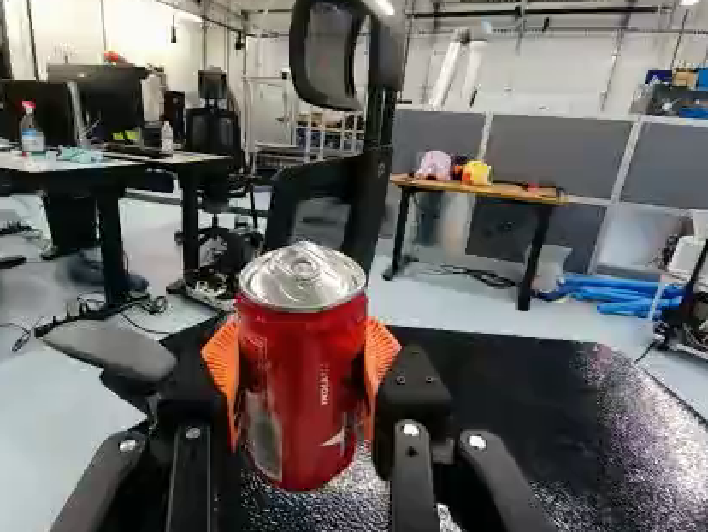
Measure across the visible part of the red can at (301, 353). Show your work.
Physical size ≈ 11.0 cm
Edge pixels: (301, 242), (301, 490)
Apparent size = 490 − 242 = 248 px
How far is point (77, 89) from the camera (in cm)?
210.3
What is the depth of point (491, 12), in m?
6.463
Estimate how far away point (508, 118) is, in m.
2.672
